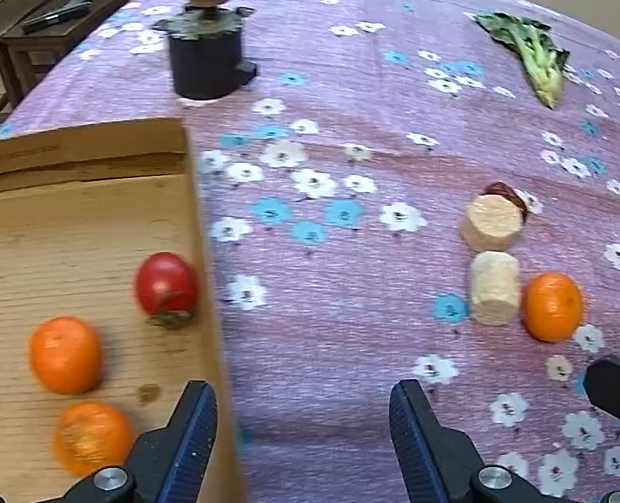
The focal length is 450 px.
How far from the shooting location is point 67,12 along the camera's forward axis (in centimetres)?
99.3

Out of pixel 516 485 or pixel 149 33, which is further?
pixel 149 33

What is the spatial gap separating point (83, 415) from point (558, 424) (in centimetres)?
21.6

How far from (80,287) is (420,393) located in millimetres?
173

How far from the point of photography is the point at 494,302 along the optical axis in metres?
0.208

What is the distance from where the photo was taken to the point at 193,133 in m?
0.287

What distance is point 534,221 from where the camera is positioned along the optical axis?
10.53 inches

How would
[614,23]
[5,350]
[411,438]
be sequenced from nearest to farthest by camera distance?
[411,438] < [5,350] < [614,23]

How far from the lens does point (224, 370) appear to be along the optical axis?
0.159 metres

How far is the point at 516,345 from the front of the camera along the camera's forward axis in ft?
0.708

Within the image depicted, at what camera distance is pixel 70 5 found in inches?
40.03

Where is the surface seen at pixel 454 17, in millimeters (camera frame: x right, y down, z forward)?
(170, -277, 464)

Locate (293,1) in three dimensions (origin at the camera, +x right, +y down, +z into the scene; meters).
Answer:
(-0.017, -0.275, 0.442)

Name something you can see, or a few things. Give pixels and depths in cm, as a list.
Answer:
- cardboard tray (31, 155): 22.2 cm

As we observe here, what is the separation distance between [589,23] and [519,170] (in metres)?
1.219

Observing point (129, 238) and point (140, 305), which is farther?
point (129, 238)

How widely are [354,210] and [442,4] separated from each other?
15.42 inches

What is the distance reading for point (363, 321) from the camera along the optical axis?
0.218 m
